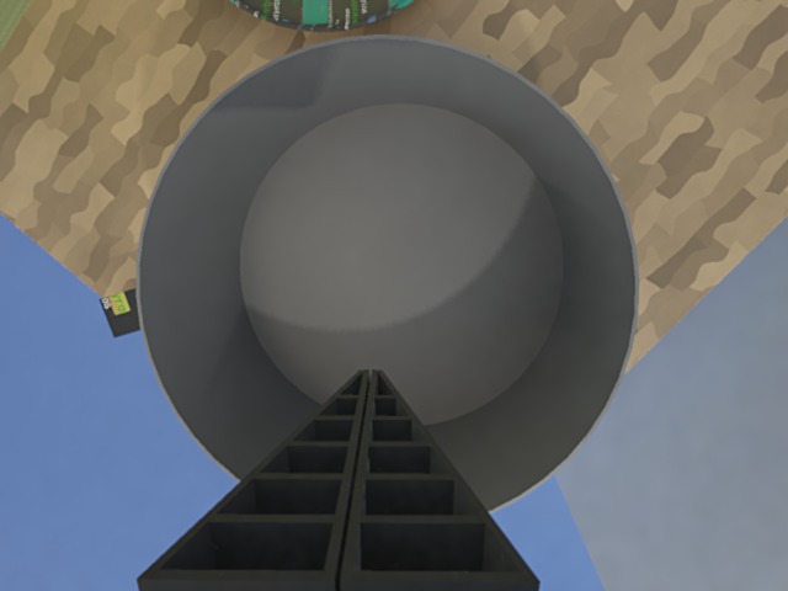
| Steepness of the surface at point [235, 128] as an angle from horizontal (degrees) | 89 |
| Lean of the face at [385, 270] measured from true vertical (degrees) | 90 |
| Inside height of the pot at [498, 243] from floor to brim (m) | 0.13 |
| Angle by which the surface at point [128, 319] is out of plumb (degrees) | 90 |
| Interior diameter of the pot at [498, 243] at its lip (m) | 0.25 |
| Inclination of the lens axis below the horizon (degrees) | 79 |
